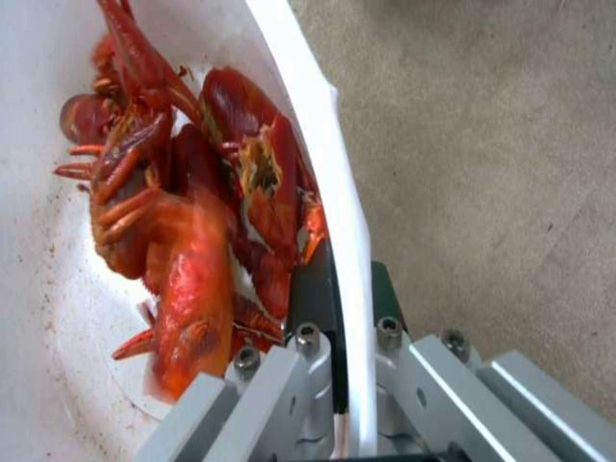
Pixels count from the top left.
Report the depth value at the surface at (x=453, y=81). Approximately 63.5 cm
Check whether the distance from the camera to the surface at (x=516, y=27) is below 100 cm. Yes
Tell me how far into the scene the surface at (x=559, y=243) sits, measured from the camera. Approximately 57.1 cm
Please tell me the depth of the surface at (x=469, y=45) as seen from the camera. Approximately 61.7 cm
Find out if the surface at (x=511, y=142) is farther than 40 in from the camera No
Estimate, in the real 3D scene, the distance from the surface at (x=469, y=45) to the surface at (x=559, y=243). Approximately 32.8 cm
